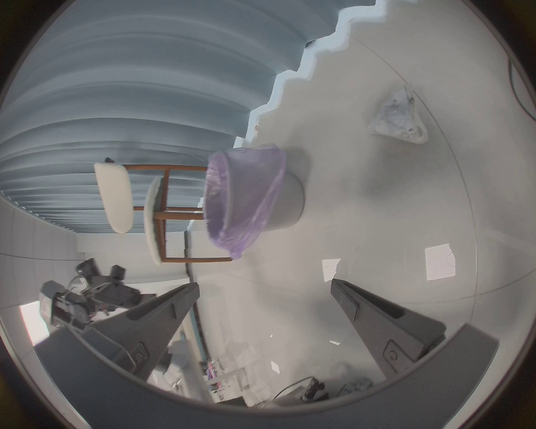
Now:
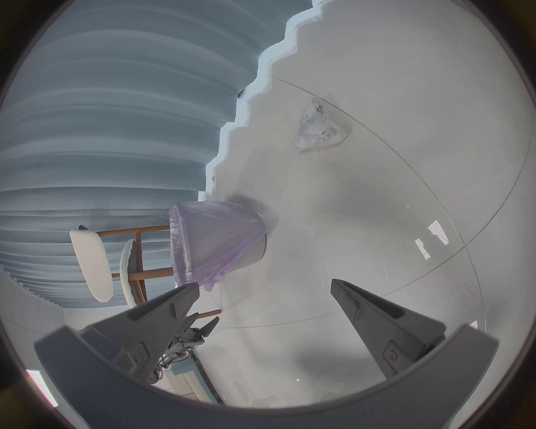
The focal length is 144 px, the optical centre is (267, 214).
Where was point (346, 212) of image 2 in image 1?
[398, 215]
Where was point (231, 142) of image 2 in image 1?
[287, 93]
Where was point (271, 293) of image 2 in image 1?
[290, 260]
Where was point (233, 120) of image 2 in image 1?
[295, 69]
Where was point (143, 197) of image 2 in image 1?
[177, 134]
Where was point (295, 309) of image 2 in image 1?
[309, 282]
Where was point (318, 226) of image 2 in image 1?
[364, 217]
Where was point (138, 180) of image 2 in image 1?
[176, 115]
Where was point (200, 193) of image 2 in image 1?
[238, 138]
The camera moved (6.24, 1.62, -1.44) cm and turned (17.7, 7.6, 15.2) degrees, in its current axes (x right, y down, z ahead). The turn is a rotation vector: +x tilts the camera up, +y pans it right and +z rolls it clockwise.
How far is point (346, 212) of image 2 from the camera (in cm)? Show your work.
Same point in image 1: (398, 215)
Lens distortion: too large to triangulate
Depth by eye ≈ 24.9 cm
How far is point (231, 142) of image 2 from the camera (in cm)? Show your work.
Same point in image 1: (287, 93)
Lens distortion: too large to triangulate
Depth by eye ≈ 57.4 cm
